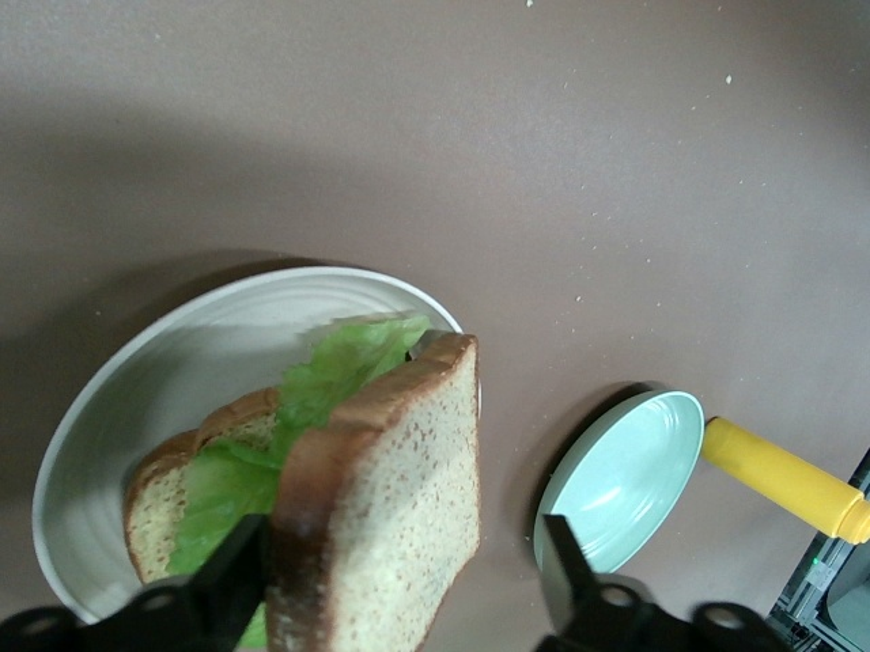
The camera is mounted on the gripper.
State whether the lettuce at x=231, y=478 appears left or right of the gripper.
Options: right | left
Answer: left
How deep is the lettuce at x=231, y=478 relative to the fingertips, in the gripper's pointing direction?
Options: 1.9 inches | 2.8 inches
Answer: 1.9 inches
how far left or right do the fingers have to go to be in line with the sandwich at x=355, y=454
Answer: 0.4 inches to the left
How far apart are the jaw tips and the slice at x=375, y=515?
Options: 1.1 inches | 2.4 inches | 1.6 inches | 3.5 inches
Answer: 1.1 inches
